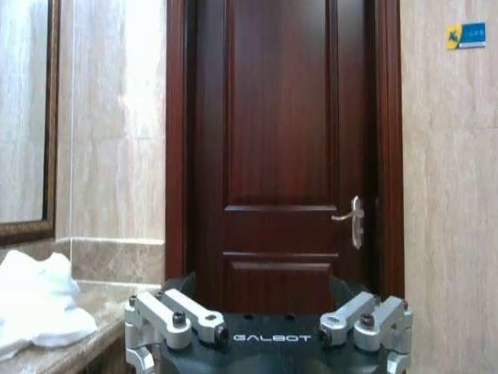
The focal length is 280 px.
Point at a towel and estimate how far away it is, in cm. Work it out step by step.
Pixel: (21, 312)
Edge pixels: (7, 254), (31, 344)
Size in pixels = √((31 − 7)² + (344 − 254)²) = 93 px
Real size ≈ 20.3 cm
Depth = focal length × real size / size in pixels = 280 × 20.3 / 93 = 61.1 cm
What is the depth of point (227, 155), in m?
1.108
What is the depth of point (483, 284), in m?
0.910
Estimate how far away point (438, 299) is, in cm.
92.0
